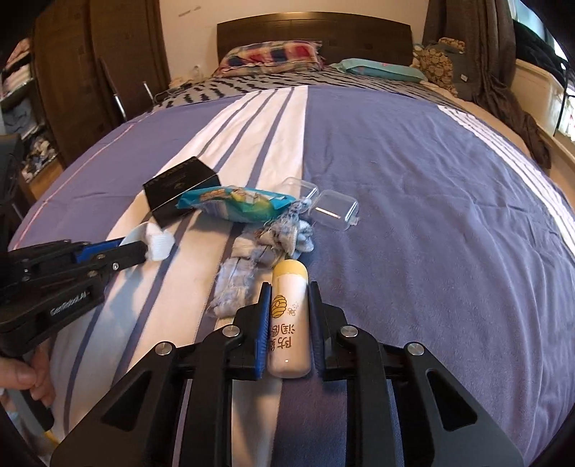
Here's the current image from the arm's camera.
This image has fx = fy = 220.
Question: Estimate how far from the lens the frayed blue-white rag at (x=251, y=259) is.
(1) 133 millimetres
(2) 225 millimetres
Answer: 1

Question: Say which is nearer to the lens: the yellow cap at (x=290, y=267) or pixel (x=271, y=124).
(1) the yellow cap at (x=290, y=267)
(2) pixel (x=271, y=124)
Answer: 1

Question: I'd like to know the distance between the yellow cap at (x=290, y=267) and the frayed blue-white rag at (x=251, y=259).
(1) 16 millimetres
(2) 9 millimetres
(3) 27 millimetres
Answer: 3

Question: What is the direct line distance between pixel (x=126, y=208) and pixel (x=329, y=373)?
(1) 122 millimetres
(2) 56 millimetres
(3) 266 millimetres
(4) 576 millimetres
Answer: 3

